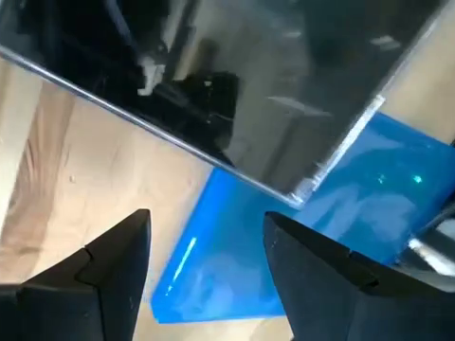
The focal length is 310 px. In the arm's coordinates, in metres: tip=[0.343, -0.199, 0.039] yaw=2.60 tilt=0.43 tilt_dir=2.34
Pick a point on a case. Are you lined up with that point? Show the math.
Case: at (192, 95)
Where the gripper would land: (175, 182)
Gap right in the image: about 0.005 m
Gap up in the image: about 0.040 m
Image right, in the arm's axes = (cos(yaw), sin(yaw)) = (cos(2.60), sin(2.60)) = (-0.857, 0.516)
Image up, in the arm's axes = (-sin(yaw), cos(yaw)) = (-0.516, -0.857)
Move = gap right * image right + gap up * image up = 0.005 * (-0.857, 0.516) + 0.040 * (-0.516, -0.857) = (-0.025, -0.032) m
New position = tip + move = (0.343, -0.199) + (-0.025, -0.032) = (0.318, -0.231) m
Length of the move = sqrt((-0.025)^2 + (-0.032)^2) = 0.041 m
Lined up (within 0.02 m)? 0.041 >= 0.02, so no
